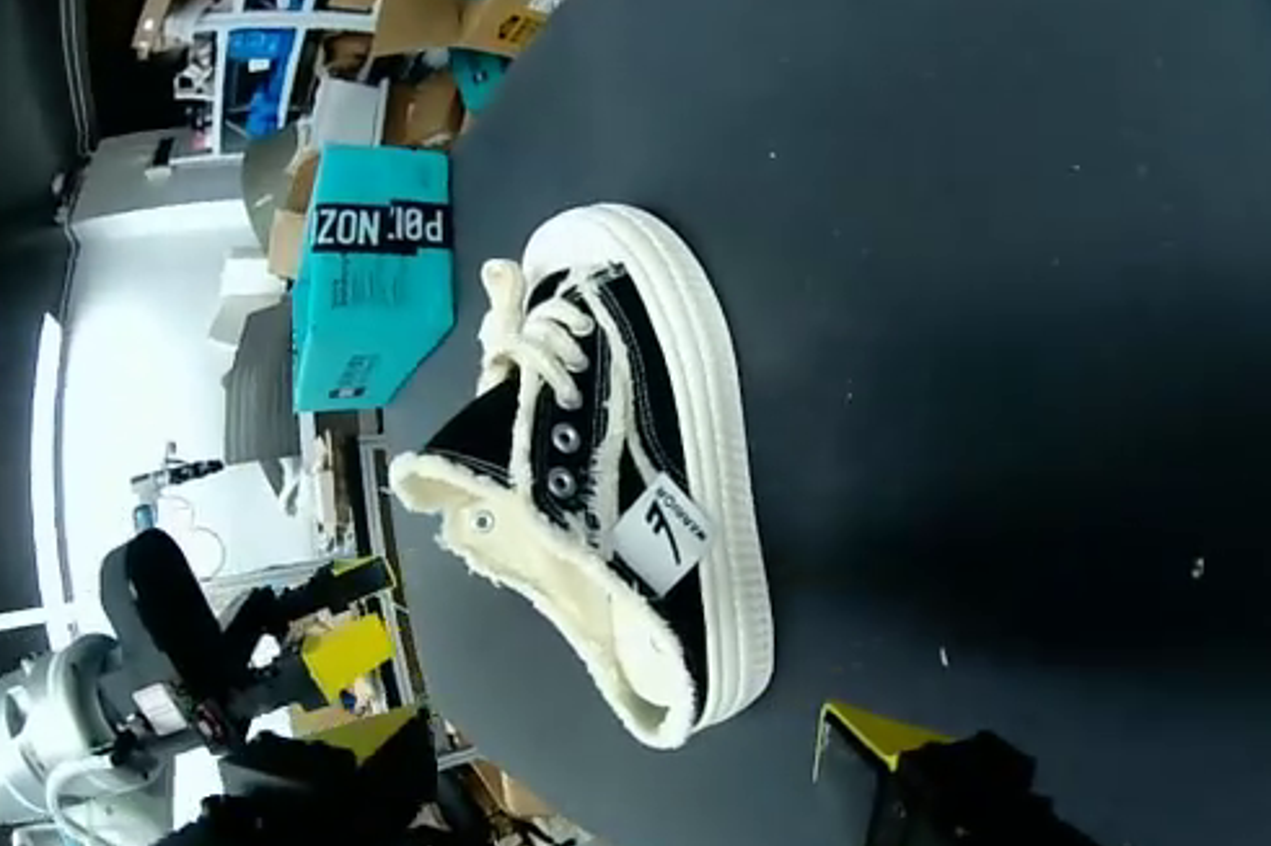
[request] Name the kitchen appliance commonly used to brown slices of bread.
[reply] A toaster
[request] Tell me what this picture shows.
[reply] A black and cream sneaker with a white tag on its side rests on a dark surface, with a teal package and cluttered shelves in the background.
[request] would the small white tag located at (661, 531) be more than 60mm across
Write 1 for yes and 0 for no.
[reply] 0
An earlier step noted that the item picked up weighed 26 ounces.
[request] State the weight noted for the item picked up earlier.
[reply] 26 ounces
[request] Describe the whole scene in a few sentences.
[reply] A black sneaker with a thick white sole and frayed cream trim lies on a dark, flat surface. A teal package with a dark band of lettering is beside it, and black and yellow gripper parts show at the bottom. Behind them are shelves, cardboard boxes and a brightly lit white area.
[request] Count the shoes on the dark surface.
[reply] One
